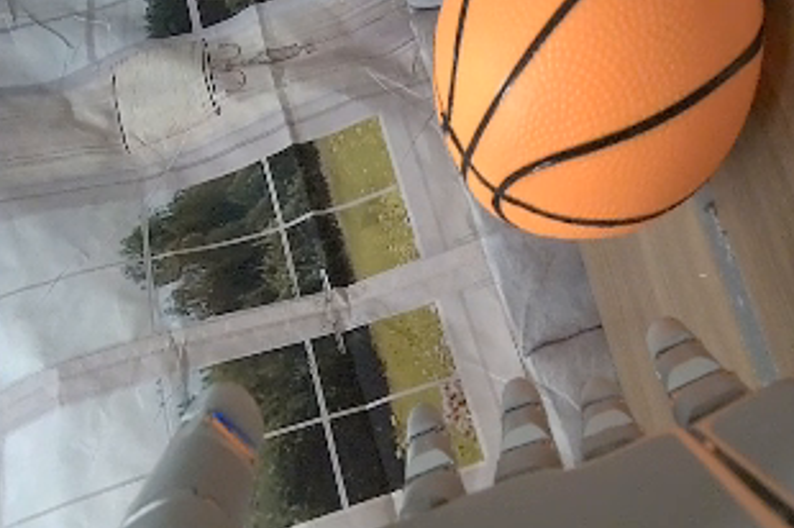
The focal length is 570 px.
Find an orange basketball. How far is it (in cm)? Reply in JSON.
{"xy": [598, 24], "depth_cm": 15.8}
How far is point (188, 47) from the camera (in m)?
0.644
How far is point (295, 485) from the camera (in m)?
0.481
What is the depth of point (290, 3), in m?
0.649
